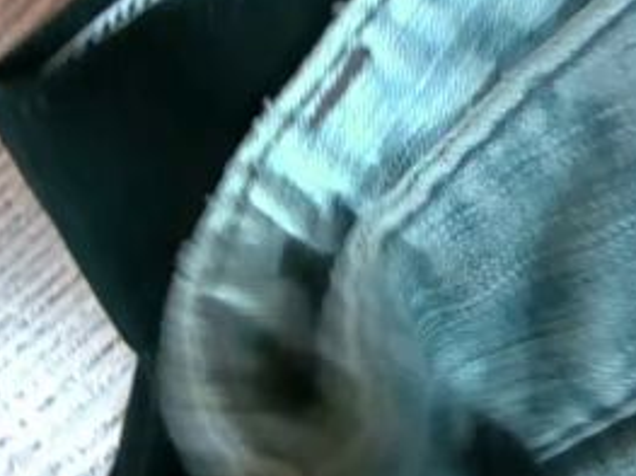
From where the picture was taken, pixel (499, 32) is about 8.0 cm away.
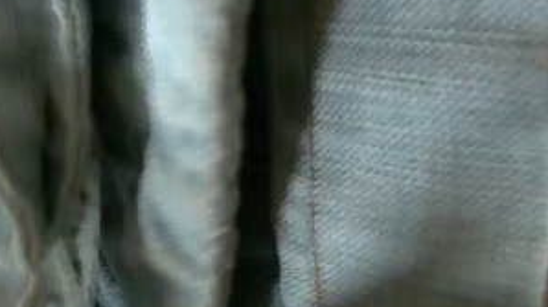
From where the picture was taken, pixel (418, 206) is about 7.3 cm away.
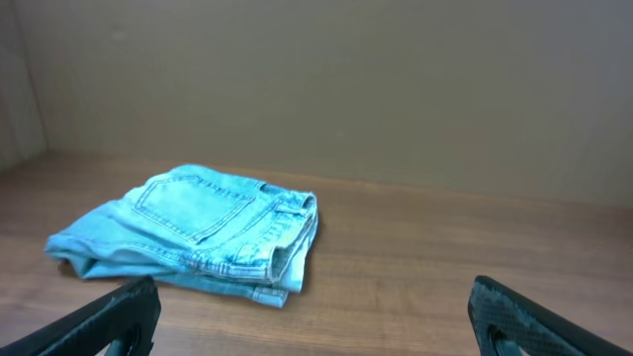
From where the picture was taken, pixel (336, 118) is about 59.6 cm away.
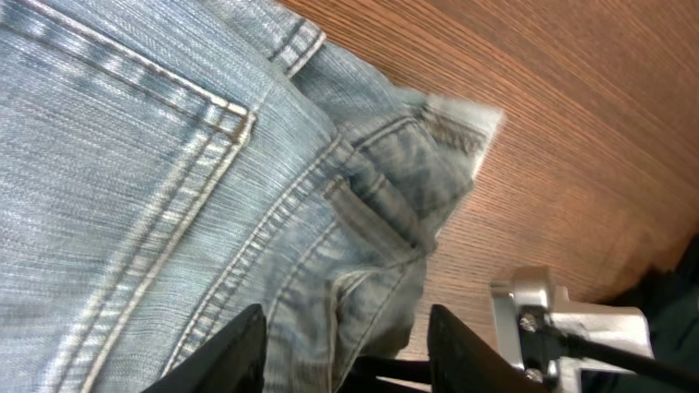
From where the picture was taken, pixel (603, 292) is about 32.1 cm away.
